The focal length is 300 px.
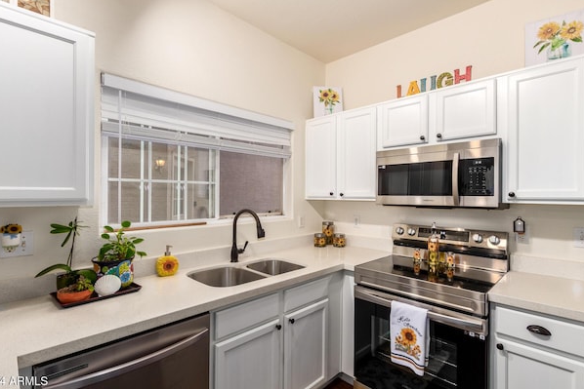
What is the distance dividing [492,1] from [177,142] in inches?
92.1

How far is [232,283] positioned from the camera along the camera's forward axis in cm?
205

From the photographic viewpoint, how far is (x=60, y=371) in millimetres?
1015

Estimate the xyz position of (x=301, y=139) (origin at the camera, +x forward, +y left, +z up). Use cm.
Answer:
(284, -9, 51)

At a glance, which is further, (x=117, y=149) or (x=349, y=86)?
(x=349, y=86)

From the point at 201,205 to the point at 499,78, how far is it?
206 centimetres

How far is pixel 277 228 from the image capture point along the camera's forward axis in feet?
8.57

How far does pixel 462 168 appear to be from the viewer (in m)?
1.87

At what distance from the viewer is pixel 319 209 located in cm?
304

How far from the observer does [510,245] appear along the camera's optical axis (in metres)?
1.98

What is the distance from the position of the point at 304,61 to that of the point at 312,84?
216 millimetres

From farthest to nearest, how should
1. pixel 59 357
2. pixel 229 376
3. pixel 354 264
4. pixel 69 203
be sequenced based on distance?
pixel 354 264, pixel 229 376, pixel 69 203, pixel 59 357

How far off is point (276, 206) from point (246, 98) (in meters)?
0.97

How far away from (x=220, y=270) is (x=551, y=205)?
6.90 feet

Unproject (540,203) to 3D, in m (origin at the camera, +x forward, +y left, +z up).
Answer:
(1.65, -1.35, -0.05)

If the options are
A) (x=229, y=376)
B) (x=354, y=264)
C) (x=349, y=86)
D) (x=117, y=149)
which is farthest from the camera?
(x=349, y=86)

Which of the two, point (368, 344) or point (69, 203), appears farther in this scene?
point (368, 344)

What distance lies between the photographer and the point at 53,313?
125 cm

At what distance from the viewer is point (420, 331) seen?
1656 mm

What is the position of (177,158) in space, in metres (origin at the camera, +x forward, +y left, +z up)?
(2.06, 0.78, 0.25)

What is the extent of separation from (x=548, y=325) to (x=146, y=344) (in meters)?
1.75

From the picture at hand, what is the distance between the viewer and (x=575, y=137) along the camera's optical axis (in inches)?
60.8

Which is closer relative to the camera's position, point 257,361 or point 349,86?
point 257,361
